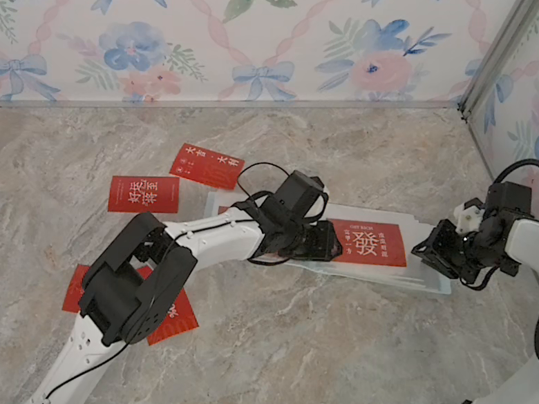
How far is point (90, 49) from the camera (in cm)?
114.9
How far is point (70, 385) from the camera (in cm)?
61.2
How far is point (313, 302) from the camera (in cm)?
92.8
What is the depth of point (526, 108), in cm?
104.7
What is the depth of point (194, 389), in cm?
83.5
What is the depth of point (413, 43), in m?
1.136
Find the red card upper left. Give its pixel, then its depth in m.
(125, 191), 1.065 m
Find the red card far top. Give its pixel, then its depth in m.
(206, 166), 1.114 m
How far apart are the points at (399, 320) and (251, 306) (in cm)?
25.9
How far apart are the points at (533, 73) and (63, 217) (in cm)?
99.3
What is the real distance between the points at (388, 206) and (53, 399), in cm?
73.9
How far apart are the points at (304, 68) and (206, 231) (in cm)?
66.7
